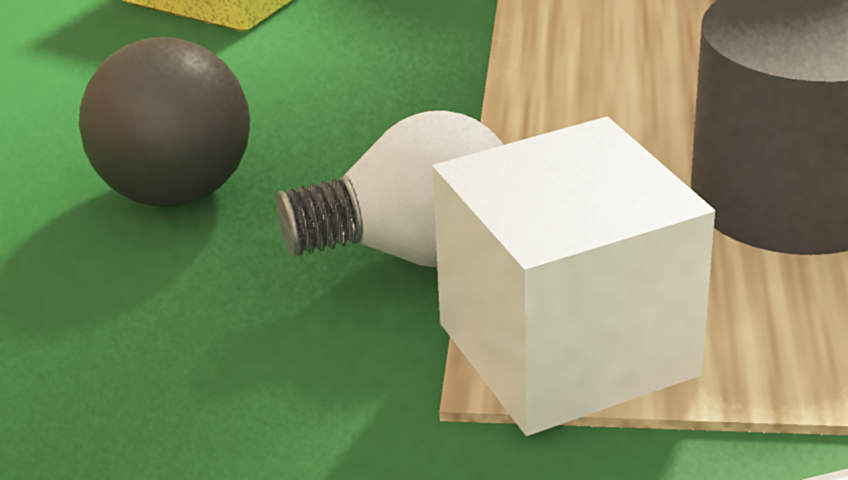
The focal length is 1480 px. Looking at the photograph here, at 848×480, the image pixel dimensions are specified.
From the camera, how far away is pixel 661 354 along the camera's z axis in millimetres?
323

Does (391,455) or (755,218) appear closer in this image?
(391,455)

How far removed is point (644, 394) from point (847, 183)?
0.08 metres

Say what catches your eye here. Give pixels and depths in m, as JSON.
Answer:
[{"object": "bulb", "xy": [384, 191], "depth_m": 0.349}]

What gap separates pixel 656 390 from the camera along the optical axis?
1.077 feet

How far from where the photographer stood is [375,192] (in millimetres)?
350

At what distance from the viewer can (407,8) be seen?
1.634 feet

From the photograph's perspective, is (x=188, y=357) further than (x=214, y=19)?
No

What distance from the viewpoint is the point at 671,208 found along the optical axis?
30.8 cm

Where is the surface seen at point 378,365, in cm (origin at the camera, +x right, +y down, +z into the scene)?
(-1.1, 2.9, 34.4)

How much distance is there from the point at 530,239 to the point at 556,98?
144 millimetres

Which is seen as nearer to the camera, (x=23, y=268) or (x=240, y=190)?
(x=23, y=268)

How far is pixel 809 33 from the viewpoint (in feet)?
1.18

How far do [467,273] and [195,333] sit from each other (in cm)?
7.4

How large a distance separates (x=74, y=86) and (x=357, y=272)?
140 mm

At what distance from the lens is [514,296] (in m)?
0.30

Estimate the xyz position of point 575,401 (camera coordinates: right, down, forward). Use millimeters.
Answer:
(33, 35, 319)

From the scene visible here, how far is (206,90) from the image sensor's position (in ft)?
1.25
